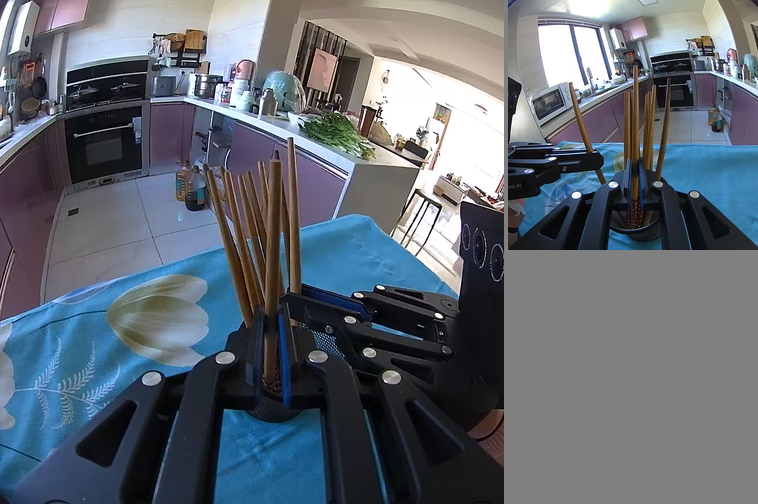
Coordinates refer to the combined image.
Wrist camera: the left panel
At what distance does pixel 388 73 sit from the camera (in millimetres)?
3112

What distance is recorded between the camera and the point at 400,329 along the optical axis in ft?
0.45

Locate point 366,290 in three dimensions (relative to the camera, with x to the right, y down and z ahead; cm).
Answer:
(18.3, 6.2, 35.0)

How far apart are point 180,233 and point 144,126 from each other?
3.814ft

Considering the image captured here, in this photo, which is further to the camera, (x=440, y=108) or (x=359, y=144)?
(x=440, y=108)

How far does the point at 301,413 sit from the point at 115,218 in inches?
71.85

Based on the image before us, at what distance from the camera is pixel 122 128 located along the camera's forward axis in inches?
67.45

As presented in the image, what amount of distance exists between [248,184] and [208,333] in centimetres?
17.6

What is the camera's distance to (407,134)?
4.18 m

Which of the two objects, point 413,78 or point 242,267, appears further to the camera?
point 413,78

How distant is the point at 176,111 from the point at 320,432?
2.39 m

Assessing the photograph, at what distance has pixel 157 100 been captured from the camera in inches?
66.97

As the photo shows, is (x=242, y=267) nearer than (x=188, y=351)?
Yes

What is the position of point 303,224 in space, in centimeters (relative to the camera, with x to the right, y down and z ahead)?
(20.7, -11.1, 93.4)

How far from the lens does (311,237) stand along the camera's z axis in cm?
41.8

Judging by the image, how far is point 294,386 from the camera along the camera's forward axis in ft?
0.22

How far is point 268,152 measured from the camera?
1.03 metres
